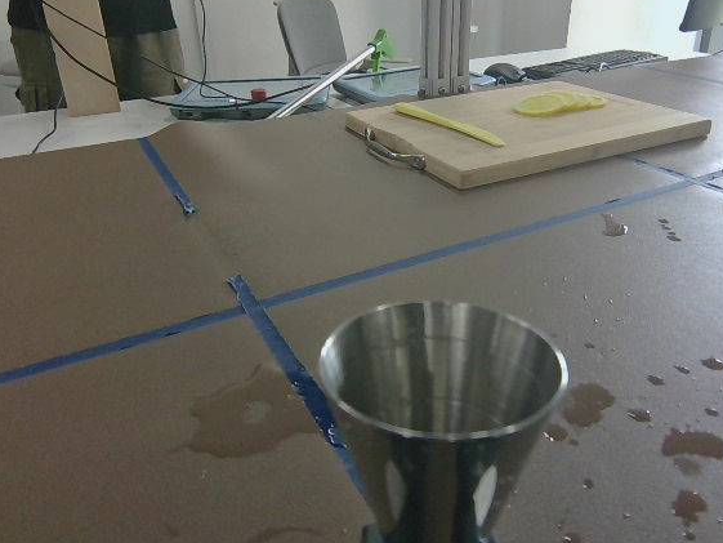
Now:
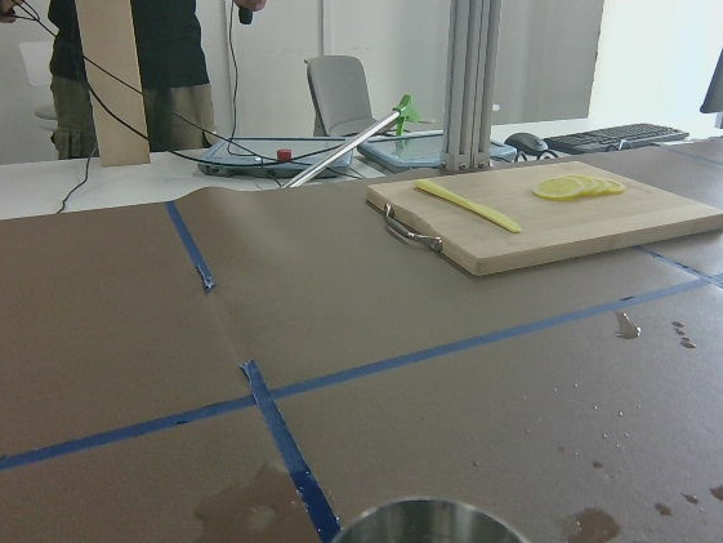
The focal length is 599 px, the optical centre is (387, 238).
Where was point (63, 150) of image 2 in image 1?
[30, 105]
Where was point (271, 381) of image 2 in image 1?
[259, 292]
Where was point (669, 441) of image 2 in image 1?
[659, 323]
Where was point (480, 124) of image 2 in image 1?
[458, 48]
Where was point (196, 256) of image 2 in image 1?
[174, 185]
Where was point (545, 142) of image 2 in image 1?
[524, 71]
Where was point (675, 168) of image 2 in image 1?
[656, 84]
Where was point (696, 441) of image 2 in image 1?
[686, 321]
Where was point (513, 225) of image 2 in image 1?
[496, 139]
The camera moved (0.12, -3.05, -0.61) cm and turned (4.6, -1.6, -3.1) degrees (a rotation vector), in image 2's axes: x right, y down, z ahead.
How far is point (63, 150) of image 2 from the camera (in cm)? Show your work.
In image 1: (30, 105)
Lens distortion: small
With the camera's turn undone = (30, 105) rotated by (-4.6, 1.6, 3.1) degrees = (64, 138)
Disparity in y = 138 − 150 = -12 px
Pixels from centre = 138 − 238 = -100 px
Depth = (focal length × move down − pixels from centre × move ahead) / disparity = (599 × (-3.05) − (-100) × (-0.61)) / (-12) = (-1826.95 − 61) / (-12) = -1887.95 / (-12) = 157.3 cm
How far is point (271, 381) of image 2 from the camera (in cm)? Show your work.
In image 1: (259, 292)
Lens distortion: small
With the camera's turn undone = (259, 292) rotated by (-4.6, 1.6, 3.1) degrees = (271, 334)
Disparity in y = 334 − 381 = -47 px
Pixels from centre = 334 − 238 = 96 px
Depth = (focal length × move down − pixels from centre × move ahead) / disparity = (599 × (-3.05) − 96 × (-0.61)) / (-47) = (-1826.95 − (-58.56)) / (-47) = -1768.39 / (-47) = 37.6 cm
